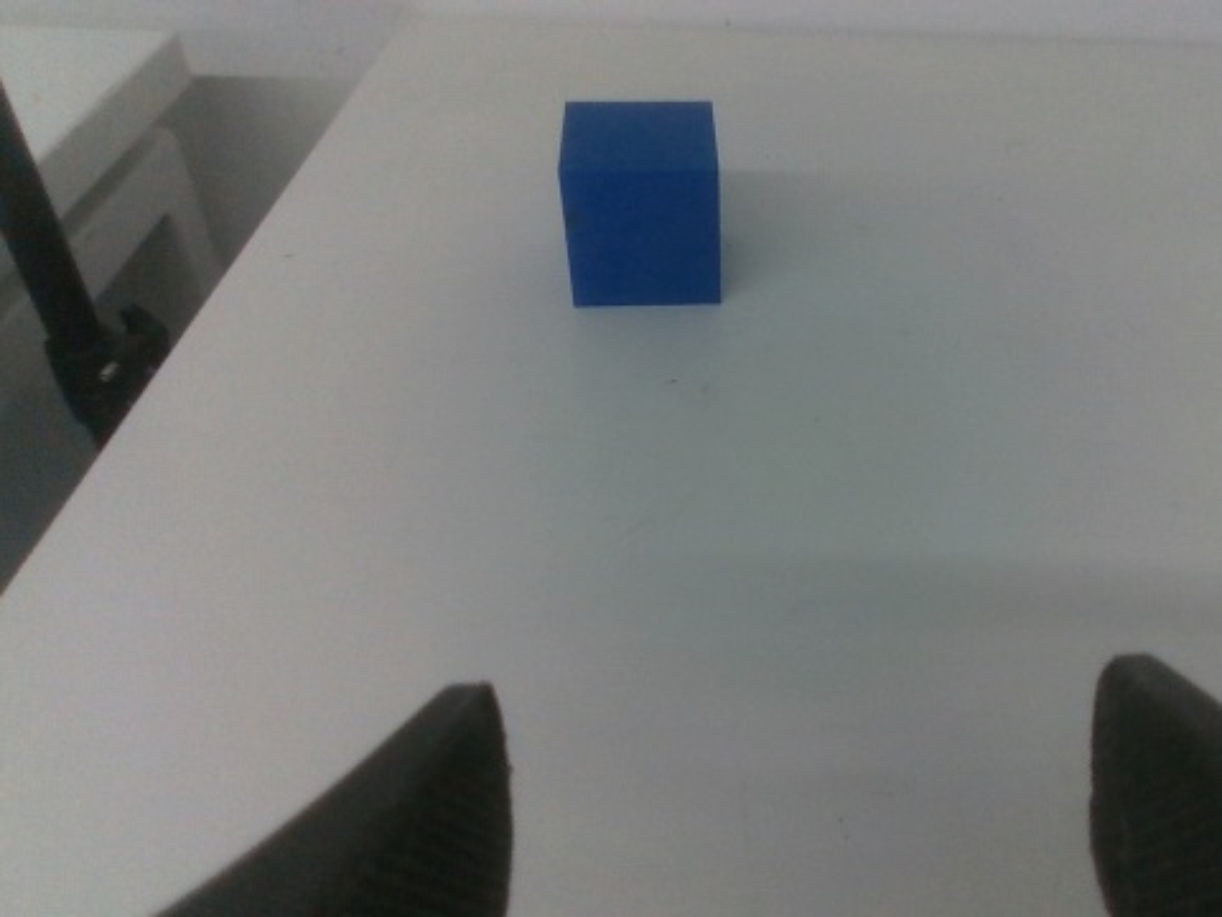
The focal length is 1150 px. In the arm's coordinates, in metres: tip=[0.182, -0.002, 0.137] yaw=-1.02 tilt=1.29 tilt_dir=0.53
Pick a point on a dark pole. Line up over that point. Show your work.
Dark pole: at (103, 360)
Going straight down, the gripper lands: below the picture
Error right in the picture ≈ -0.260 m
Error up in the picture ≈ 0.317 m
Picture right, in the arm's axes = (cos(yaw), sin(yaw)) = (cos(-1.02), sin(-1.02)) = (0.523, -0.852)
Picture up, in the arm's axes = (-sin(yaw), cos(yaw)) = (0.852, 0.523)
Move = error right × picture right + error up × picture up = -0.260 × (0.523, -0.852) + 0.317 × (0.852, 0.523) = (0.134, 0.387) m
Goal = tip + move = (0.182, -0.002) + (0.134, 0.387) = (0.316, 0.385) m
Length of the move = √(0.134² + 0.387²) = 0.410 m
Lined up before the move (within 0.02 m)? 0.410 ≥ 0.02, so no
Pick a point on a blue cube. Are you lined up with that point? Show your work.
Blue cube: at (635, 143)
Going straight down, the gripper lands: below the picture
Error right in the picture ≈ -0.044 m
Error up in the picture ≈ 0.284 m
Picture right, in the arm's axes = (cos(yaw), sin(yaw)) = (cos(-1.02), sin(-1.02)) = (0.523, -0.852)
Picture up, in the arm's axes = (-sin(yaw), cos(yaw)) = (0.852, 0.523)
Move = error right × picture right + error up × picture up = -0.044 × (0.523, -0.852) + 0.284 × (0.852, 0.523) = (0.219, 0.186) m
Goal = tip + move = (0.182, -0.002) + (0.219, 0.186) = (0.401, 0.184) m
Length of the move = √(0.219² + 0.186²) = 0.287 m
Lined up (within 0.02 m)? 0.287 ≥ 0.02, so no
